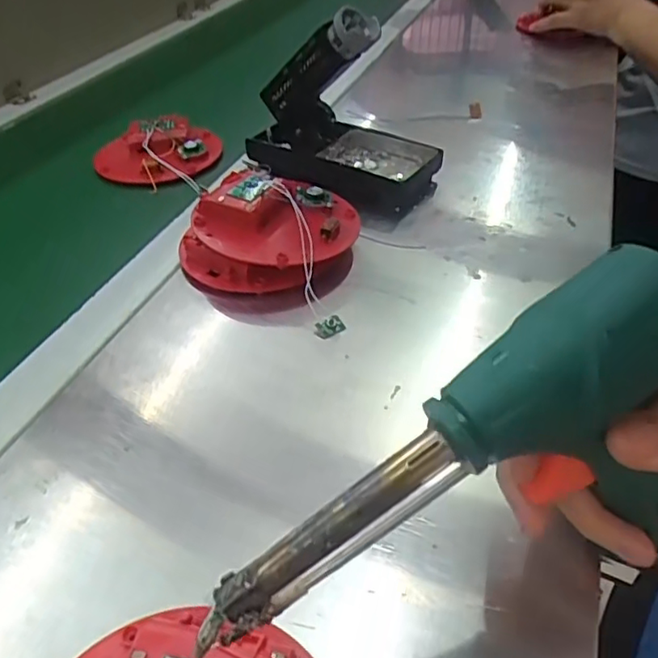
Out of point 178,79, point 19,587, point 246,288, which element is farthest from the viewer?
point 178,79

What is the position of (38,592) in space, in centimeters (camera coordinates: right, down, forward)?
(-12.6, 11.5, 26.0)

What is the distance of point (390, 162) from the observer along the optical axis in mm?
554

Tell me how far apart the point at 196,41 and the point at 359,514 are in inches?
40.86

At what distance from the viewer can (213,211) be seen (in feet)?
1.433

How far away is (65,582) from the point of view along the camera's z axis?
263mm

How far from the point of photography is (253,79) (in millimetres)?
1052

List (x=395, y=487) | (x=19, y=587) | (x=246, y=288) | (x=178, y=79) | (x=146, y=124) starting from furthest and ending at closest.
(x=178, y=79) → (x=146, y=124) → (x=246, y=288) → (x=19, y=587) → (x=395, y=487)

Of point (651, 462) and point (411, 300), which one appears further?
point (411, 300)

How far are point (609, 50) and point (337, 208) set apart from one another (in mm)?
655

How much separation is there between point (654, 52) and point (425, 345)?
0.723 metres

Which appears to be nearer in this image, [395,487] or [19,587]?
[395,487]

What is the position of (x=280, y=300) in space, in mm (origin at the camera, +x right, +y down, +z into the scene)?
(-34, -20, 420)

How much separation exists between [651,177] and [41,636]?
36.58 inches

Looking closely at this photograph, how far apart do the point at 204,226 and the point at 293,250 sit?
76 mm

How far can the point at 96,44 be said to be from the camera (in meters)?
1.233

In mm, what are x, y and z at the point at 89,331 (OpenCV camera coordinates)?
(-162, 1, 404)

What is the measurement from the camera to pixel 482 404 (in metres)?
0.177

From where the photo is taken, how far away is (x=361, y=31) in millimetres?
499

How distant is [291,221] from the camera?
0.414 metres

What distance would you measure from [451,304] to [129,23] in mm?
1063

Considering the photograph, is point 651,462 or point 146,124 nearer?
point 651,462

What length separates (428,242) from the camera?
0.529m
